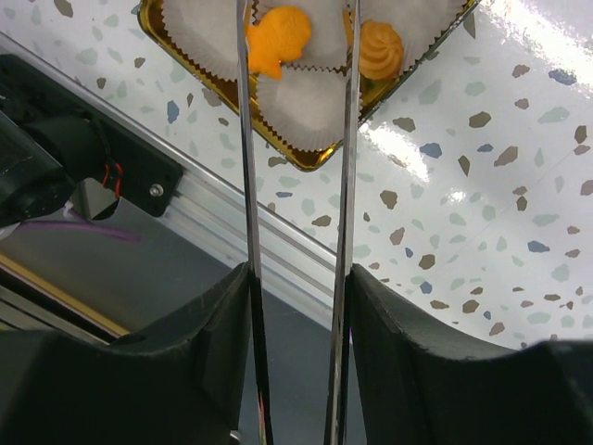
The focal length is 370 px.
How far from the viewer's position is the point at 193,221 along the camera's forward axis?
0.394 metres

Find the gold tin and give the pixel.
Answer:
[233,97]

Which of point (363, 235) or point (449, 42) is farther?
point (363, 235)

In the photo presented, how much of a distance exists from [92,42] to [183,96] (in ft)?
0.309

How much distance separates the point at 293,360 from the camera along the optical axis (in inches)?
18.32

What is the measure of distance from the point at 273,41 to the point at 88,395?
26.4cm

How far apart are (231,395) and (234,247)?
302 millimetres

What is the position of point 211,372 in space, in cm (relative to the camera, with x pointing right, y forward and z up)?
(-2.1, 8.1, -3.2)

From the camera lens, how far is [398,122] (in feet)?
0.989

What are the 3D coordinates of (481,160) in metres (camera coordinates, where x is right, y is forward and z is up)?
(0.148, 0.302, 0.056)

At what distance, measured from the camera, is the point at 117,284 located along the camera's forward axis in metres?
0.469

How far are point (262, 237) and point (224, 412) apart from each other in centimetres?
29.4

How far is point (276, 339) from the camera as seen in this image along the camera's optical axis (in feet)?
1.487

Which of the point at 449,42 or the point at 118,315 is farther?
the point at 118,315

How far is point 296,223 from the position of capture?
371 mm

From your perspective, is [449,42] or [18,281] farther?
[18,281]

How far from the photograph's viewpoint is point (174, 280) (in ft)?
1.454

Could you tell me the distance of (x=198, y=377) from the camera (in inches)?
2.81
